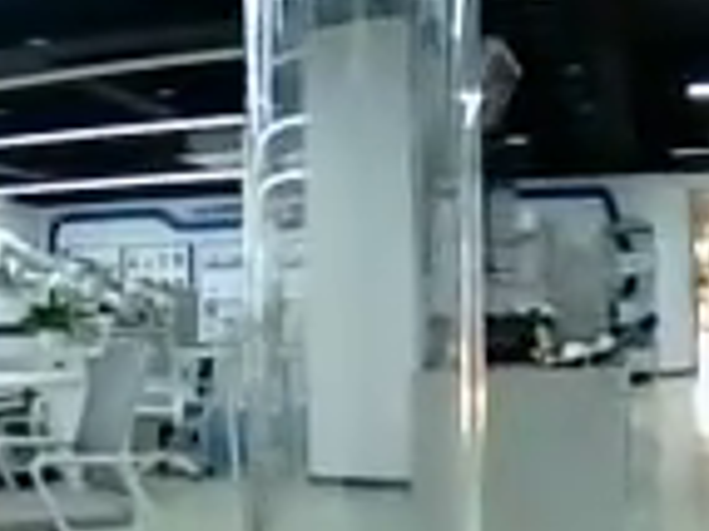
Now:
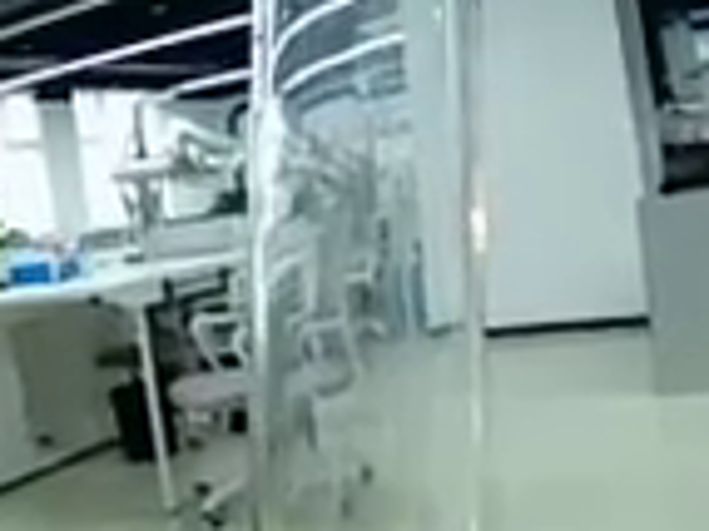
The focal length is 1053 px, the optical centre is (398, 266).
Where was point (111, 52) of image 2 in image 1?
out of view
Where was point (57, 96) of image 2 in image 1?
out of view
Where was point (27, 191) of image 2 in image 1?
out of view
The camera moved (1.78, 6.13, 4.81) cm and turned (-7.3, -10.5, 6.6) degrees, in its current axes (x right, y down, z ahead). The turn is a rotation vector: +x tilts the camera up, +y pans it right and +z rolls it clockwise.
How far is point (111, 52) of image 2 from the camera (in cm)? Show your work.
Match in image 1: out of view, so can't triangulate
Depth ≈ 484.4 cm
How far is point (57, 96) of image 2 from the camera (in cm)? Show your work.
Match in image 1: out of view, so can't triangulate
Depth ≈ 480.1 cm
